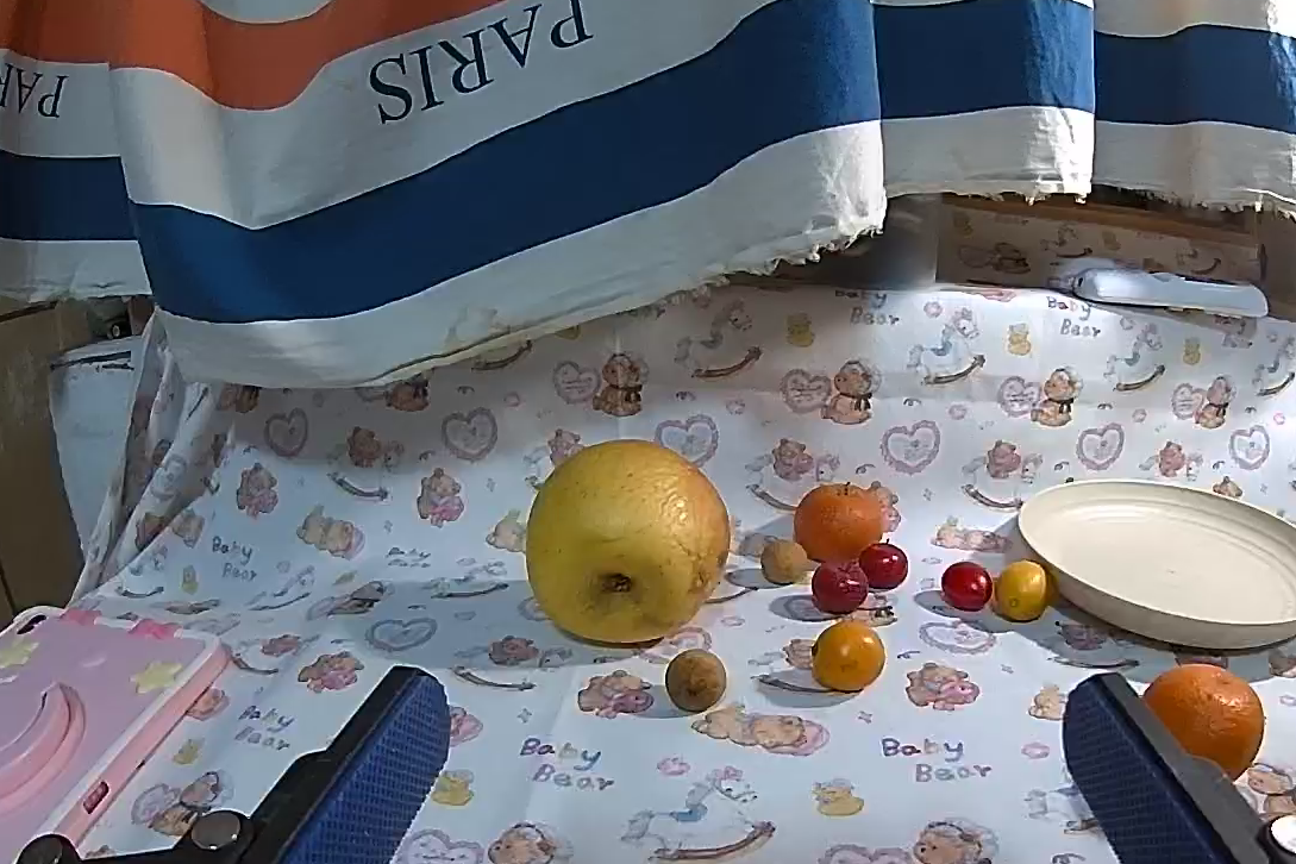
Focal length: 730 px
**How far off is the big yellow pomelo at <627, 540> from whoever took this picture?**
~28.4 cm

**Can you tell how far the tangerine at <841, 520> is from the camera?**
~39.1 cm

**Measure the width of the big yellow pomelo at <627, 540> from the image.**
~8.7 cm

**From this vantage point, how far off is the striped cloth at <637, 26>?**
~31.3 cm

